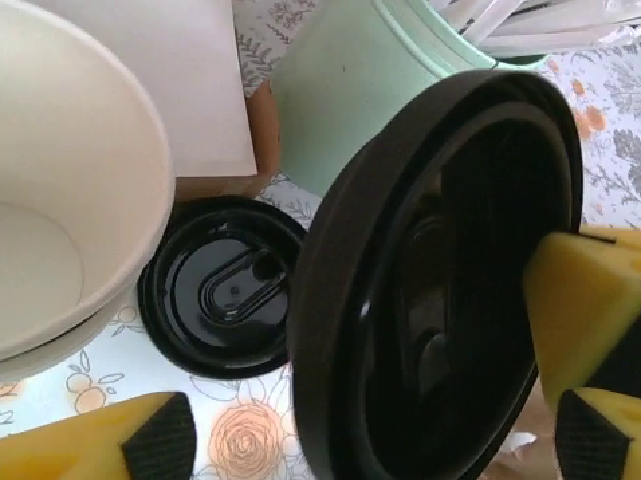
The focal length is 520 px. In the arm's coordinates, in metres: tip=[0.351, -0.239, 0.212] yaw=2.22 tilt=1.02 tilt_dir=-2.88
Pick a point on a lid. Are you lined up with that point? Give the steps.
Lid: pixel (412, 349)
Going straight down, the gripper lands at: (156, 454)
Offset right in the picture ~ 0.022 m
Offset up in the picture ~ 0.017 m
Picture right, in the arm's axes = (cos(yaw), sin(yaw)) = (cos(2.22), sin(2.22)) = (-0.605, 0.797)
Picture up, in the arm's axes = (-sin(yaw), cos(yaw)) = (-0.797, -0.605)
Move = offset right * picture right + offset up * picture up = 0.022 * (-0.605, 0.797) + 0.017 * (-0.797, -0.605) = (-0.027, 0.007) m
Target = tip + move = (0.351, -0.239) + (-0.027, 0.007) = (0.324, -0.232) m
Length of the move = sqrt((-0.027)**2 + 0.007**2) = 0.028 m
Lined up (within 0.02 m)? 0.028 >= 0.02, so no
